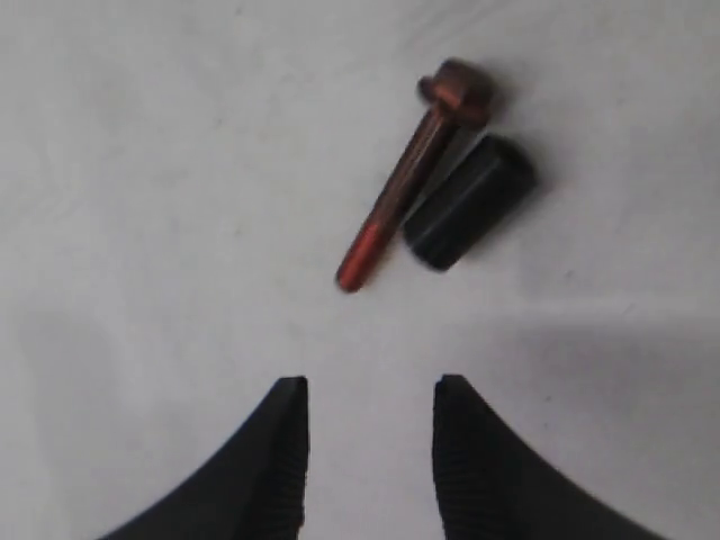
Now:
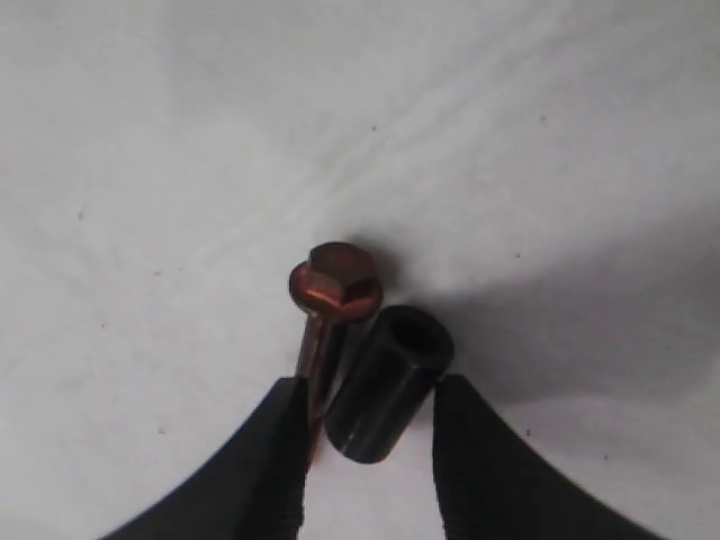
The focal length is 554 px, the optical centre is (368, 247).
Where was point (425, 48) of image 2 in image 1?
out of view
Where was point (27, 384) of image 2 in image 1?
[107, 209]
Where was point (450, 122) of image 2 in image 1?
[558, 16]
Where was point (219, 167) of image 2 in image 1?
[341, 29]
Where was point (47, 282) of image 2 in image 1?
[153, 116]
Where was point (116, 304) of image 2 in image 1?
[212, 144]
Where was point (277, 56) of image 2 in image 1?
out of view
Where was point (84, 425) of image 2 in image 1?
[151, 255]
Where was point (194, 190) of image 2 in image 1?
[312, 48]
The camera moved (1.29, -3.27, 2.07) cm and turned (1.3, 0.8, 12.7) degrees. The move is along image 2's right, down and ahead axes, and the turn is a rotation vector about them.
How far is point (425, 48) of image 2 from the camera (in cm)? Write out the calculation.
In image 1: out of view, so can't triangulate
Depth ≈ 10.2 cm
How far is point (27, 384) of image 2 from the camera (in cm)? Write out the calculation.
In image 1: (107, 209)
Lens distortion: small
Without the rotation = (107, 209) rotated by (-1.3, -0.8, -12.7) degrees = (97, 281)
Disparity in y = 281 - 384 = -103 px
Pixels from centre = 281 - 247 = 34 px
Depth = (focal length · move down - pixels from centre · move ahead) / disparity = (554 · (-3.27) - 34 · 2.07) / (-103) = (-1811.58 - 70.38) / (-103) = -1881.96 / (-103) = 18.3 cm
